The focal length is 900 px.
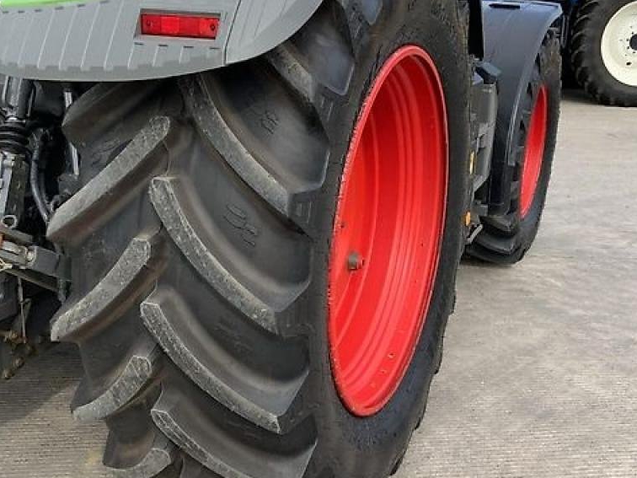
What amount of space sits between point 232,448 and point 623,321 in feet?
7.41

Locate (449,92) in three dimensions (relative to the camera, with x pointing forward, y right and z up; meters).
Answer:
(2.28, 0.34, 0.38)

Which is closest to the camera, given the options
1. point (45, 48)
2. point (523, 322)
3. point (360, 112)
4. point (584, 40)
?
point (45, 48)

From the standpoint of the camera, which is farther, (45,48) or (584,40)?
(584,40)

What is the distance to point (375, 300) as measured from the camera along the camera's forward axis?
8.12 feet

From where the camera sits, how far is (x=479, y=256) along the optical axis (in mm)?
3985

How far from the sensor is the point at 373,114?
2.30 metres

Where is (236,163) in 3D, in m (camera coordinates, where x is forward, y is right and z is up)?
(1.51, -0.14, 0.13)

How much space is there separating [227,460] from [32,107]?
84 centimetres

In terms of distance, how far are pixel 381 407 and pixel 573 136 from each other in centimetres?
613

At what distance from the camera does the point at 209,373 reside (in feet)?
5.31

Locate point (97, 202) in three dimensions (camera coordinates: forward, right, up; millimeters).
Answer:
(1555, -378, 62)

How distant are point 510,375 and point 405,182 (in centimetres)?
94

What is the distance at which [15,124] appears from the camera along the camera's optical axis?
1.87m

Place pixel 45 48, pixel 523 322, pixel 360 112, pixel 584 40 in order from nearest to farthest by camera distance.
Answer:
1. pixel 45 48
2. pixel 360 112
3. pixel 523 322
4. pixel 584 40

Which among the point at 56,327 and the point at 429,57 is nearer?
the point at 56,327

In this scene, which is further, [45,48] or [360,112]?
[360,112]

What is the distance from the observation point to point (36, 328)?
2.21 m

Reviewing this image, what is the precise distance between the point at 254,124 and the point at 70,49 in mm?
322

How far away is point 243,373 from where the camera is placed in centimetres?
166

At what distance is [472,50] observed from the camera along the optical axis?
287cm

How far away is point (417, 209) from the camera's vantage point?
8.17 ft

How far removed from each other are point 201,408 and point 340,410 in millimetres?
317
